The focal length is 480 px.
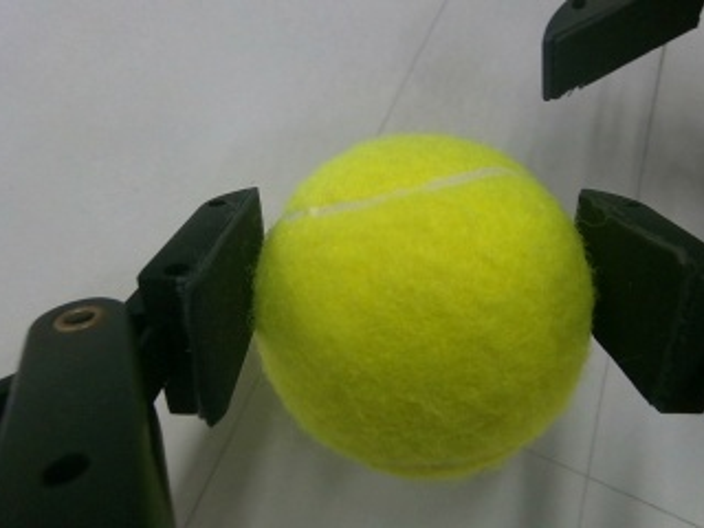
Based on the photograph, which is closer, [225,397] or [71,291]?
[225,397]

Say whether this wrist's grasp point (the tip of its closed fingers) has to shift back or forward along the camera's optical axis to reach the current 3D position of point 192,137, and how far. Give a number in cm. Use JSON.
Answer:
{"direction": "forward", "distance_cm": 3.4}

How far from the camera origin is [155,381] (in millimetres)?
77

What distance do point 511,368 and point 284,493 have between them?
0.223 feet

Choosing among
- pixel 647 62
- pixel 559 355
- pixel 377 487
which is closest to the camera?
pixel 559 355

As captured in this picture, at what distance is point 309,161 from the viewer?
0.15 m

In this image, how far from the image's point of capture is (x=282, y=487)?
113 millimetres

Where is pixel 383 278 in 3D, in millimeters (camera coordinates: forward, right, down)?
(73, 5, 2)

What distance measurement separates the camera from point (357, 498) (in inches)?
4.54

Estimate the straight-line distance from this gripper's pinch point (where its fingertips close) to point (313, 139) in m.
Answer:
0.06

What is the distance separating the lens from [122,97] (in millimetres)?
141

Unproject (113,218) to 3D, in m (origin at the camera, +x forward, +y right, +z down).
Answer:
(0.128, -0.062, -0.012)

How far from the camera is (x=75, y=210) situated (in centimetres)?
12.7

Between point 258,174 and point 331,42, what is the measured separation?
0.06 m

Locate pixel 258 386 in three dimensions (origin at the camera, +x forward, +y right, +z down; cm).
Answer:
(12.0, -2.3, 3.0)

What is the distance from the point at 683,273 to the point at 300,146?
0.11 meters

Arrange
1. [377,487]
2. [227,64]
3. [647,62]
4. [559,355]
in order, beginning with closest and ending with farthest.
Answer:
[559,355] < [377,487] < [227,64] < [647,62]

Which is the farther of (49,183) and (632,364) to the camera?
(49,183)

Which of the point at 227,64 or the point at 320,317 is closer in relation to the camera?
the point at 320,317

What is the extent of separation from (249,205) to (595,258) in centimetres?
7.2

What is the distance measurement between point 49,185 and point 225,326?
7.5 cm

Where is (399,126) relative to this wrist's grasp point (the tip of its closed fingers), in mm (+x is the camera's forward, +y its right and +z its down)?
(51, 3, -41)

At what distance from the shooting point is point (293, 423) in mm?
119

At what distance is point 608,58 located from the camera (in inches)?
4.59

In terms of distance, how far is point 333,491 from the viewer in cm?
11.5

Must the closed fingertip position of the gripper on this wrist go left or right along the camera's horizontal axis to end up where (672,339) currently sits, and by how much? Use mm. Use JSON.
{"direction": "right", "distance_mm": 39}

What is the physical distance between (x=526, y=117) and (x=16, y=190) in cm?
15.8
